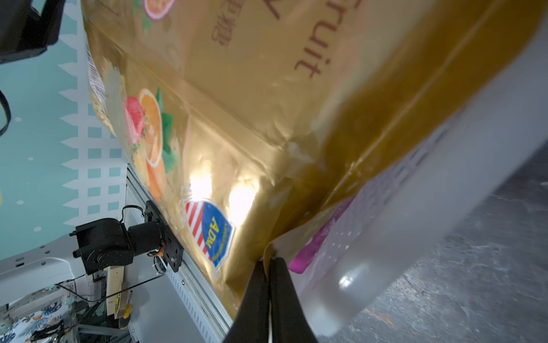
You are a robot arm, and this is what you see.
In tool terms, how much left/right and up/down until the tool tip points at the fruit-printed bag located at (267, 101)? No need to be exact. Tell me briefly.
Translate 0 inches to the left and 3 inches up.
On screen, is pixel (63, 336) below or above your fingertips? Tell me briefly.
Pixel (63, 336) appears below the fingertips in the picture.
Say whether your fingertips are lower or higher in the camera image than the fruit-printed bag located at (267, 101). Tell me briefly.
The fingertips are lower in the camera image.
